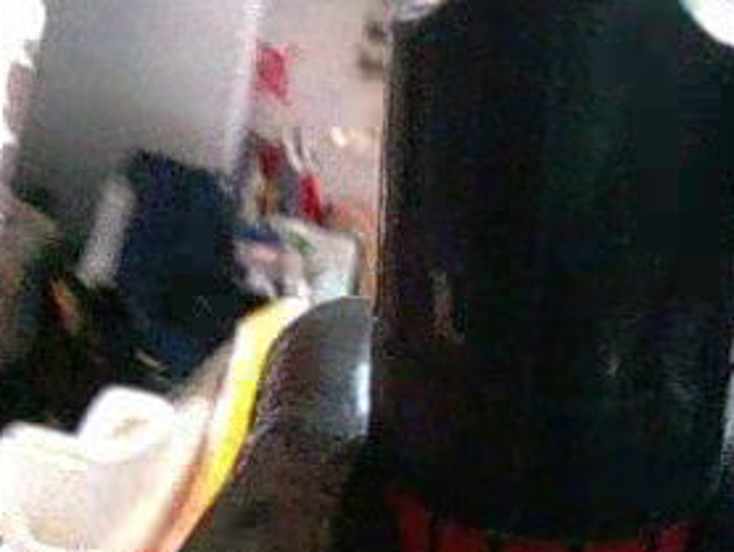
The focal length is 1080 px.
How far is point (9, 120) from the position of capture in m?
0.663

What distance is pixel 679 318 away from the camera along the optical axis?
0.193 ft

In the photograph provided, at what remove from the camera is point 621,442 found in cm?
6.1

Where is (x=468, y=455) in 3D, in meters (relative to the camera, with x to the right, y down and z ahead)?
(0.006, 0.011, 0.063)

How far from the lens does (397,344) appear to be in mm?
64

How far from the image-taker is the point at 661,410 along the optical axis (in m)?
0.060

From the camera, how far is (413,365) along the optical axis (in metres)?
0.063

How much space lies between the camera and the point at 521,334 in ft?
0.194

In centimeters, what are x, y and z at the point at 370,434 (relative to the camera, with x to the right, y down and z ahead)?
(0.0, 1.0, 6.9)

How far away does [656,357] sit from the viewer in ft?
0.194

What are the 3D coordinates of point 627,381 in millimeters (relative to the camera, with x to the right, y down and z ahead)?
(15, 6, 59)

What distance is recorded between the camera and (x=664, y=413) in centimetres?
6.0
